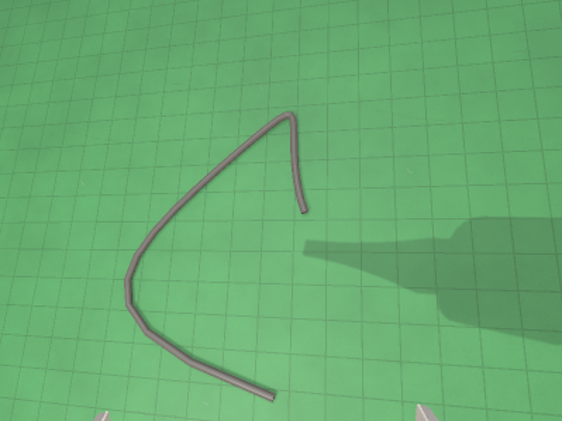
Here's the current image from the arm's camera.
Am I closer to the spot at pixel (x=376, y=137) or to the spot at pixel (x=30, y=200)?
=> Between the spot at pixel (x=30, y=200) and the spot at pixel (x=376, y=137), the end-of-arm tool is nearest to the spot at pixel (x=376, y=137).
